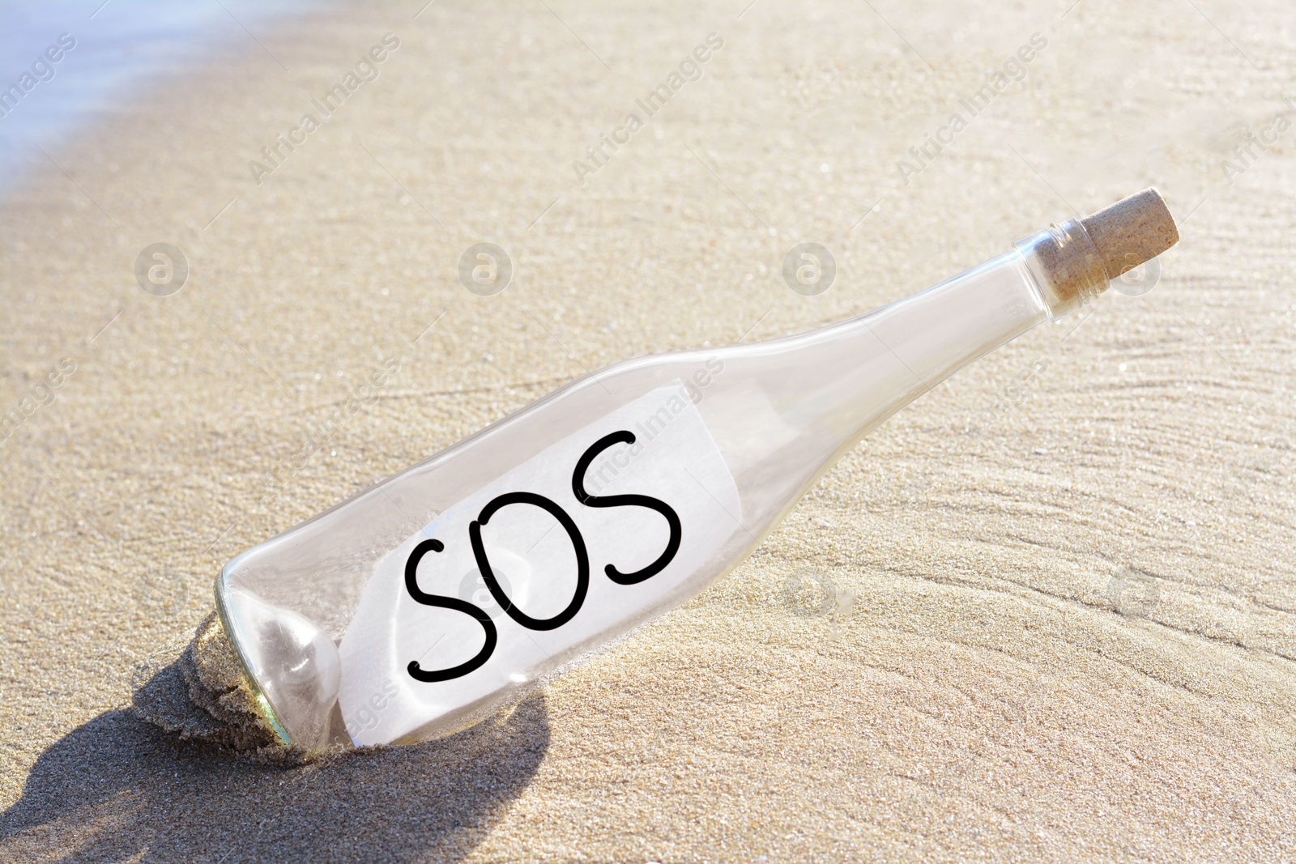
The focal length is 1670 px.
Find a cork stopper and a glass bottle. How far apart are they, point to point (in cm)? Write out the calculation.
Cork stopper: pixel (1097, 248), depth ~ 49.0 cm
Glass bottle: pixel (612, 500), depth ~ 50.3 cm
Difference across the image ~ 16.1 cm
Depth difference = 50.3 - 49.0 = 1.3 cm
Distance = sqrt(difference across the image**2 + depth difference**2) = sqrt(16.1**2 + 1.3**2) = 16.2 cm
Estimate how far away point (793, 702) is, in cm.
50.8
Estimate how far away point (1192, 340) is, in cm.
68.6
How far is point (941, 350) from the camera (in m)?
0.522
